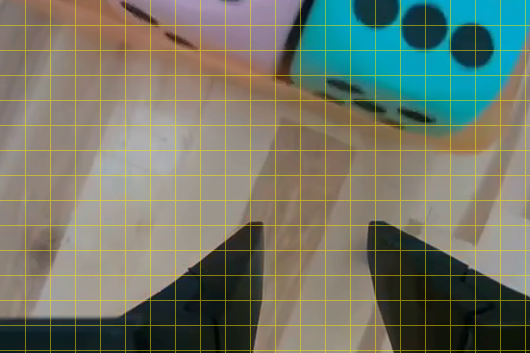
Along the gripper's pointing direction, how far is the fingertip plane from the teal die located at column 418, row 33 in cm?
5.0 centimeters
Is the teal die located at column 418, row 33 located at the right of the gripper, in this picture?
yes
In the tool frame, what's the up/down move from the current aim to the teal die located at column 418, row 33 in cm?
up by 5.4 centimeters
